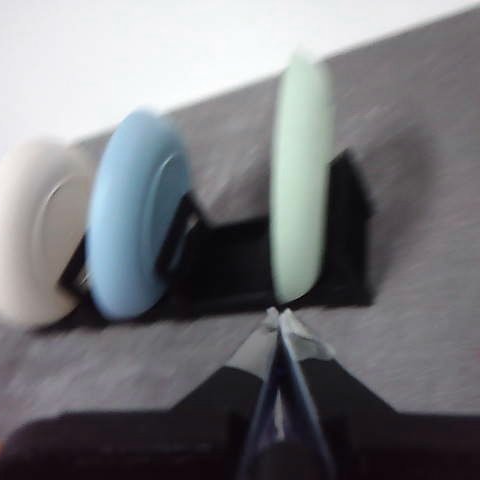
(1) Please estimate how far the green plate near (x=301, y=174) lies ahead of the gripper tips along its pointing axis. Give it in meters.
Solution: 0.158 meters ahead.
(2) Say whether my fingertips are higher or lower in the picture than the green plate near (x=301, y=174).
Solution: The fingertips are lower in the picture.
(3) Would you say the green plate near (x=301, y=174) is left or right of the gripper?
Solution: From what I can see, right.
